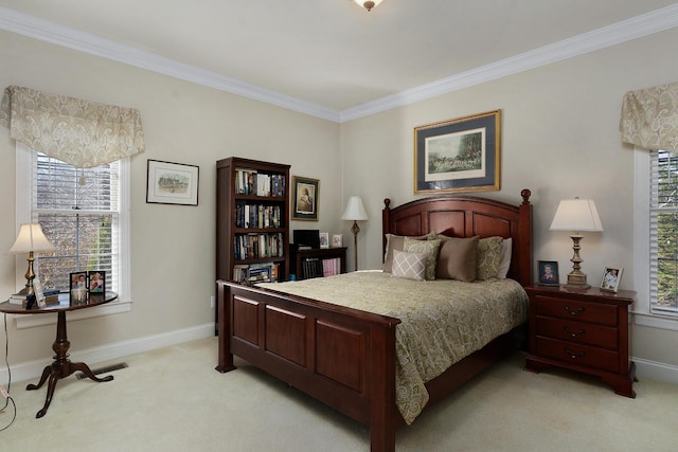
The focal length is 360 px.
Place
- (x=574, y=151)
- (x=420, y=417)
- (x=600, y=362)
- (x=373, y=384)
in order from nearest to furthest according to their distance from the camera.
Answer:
(x=373, y=384) → (x=420, y=417) → (x=600, y=362) → (x=574, y=151)

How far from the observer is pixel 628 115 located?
288cm

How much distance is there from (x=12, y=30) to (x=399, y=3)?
118 inches

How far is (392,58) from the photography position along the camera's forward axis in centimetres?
350

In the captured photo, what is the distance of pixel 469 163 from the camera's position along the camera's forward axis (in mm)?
3893

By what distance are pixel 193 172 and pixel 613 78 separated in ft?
13.1

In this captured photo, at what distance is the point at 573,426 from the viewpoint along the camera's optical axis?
2150mm

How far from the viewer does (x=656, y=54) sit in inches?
111

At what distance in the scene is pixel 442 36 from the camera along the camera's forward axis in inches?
121

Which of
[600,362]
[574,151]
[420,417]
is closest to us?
[420,417]

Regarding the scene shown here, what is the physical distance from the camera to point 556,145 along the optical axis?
3.32 meters

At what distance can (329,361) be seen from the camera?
2119mm

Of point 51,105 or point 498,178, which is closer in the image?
point 51,105

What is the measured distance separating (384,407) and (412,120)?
3.49 metres

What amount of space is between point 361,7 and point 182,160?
2262mm

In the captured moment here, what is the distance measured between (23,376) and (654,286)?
5.03 metres

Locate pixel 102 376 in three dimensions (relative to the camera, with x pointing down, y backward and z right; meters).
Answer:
(1.21, -2.85, -1.90)

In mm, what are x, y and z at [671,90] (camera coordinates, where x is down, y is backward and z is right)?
(-1036, -2719, 2538)

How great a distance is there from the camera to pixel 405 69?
3.74 meters

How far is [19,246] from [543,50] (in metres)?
4.58

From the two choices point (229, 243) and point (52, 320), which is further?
point (229, 243)

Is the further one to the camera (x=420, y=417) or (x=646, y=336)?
(x=646, y=336)

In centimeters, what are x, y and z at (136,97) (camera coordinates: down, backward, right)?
(-121, -337, -192)
